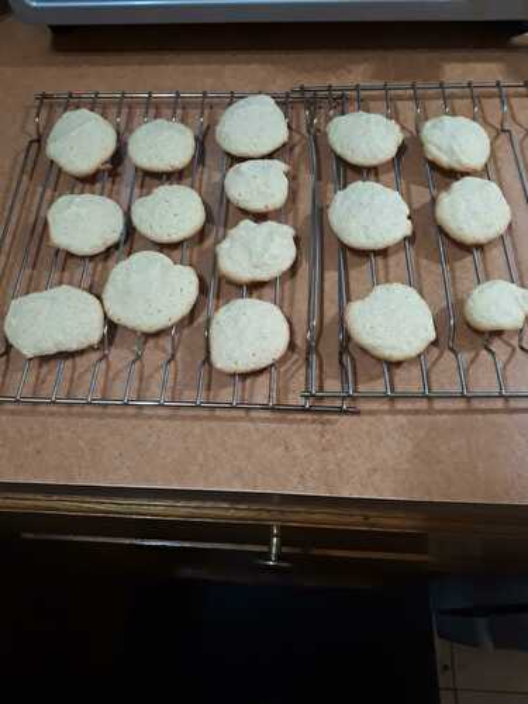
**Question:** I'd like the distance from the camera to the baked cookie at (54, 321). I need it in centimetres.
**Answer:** Looks like 80.1 centimetres.

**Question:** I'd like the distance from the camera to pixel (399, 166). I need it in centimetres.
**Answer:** Looks like 90.3 centimetres.

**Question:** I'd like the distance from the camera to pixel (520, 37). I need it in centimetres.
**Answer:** Looks like 98.3 centimetres.

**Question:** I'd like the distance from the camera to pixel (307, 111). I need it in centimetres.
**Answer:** Looks like 94.9 centimetres.

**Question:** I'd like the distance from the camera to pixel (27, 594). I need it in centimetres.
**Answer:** Looks like 80.8 centimetres.

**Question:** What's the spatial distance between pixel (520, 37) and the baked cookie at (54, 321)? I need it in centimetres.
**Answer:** Roughly 61.0 centimetres.

